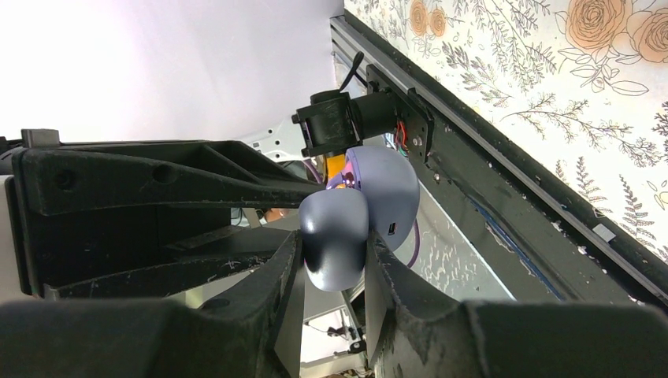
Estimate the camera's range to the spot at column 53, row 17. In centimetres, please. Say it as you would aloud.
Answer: Fifty-five centimetres.
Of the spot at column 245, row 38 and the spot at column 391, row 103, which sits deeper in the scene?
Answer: The spot at column 245, row 38.
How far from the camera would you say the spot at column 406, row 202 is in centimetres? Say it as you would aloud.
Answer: Thirteen centimetres.
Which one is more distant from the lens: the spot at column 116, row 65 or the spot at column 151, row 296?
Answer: The spot at column 116, row 65.
